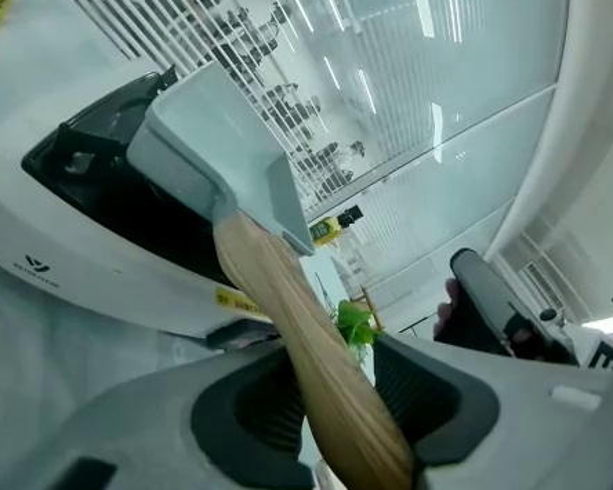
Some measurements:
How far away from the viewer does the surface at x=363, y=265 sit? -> 1.320 m
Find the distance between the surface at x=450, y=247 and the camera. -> 1.548 m
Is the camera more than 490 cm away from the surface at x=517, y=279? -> No
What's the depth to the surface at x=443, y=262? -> 1.760 m
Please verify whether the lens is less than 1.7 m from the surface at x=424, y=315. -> No
